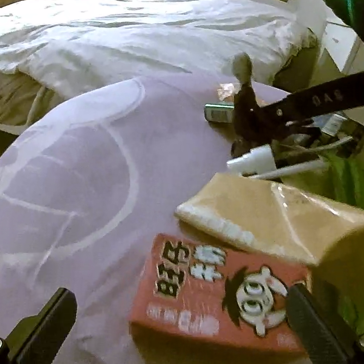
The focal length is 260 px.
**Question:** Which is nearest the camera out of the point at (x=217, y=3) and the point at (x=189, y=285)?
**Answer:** The point at (x=189, y=285)

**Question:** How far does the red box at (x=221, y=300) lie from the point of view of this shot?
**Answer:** 10.0 centimetres

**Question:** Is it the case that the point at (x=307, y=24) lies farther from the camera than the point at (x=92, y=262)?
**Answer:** Yes

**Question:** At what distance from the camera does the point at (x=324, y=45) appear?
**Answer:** 124.4 centimetres

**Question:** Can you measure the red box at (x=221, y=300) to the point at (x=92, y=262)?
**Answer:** 7.2 centimetres

